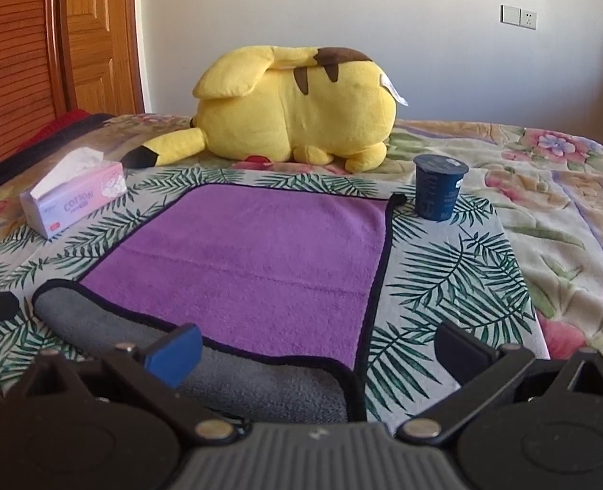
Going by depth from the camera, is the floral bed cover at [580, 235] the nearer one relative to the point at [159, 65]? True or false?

True.

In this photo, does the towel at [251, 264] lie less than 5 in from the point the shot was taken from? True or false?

False.

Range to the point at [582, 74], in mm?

It's about 1071 mm away.

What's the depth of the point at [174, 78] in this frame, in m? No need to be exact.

Around 1.70 m.

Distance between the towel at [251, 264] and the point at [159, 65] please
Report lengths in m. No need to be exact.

Roughly 1.84 m in a straight line.

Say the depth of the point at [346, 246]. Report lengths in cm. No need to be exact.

I'd say 35 cm.

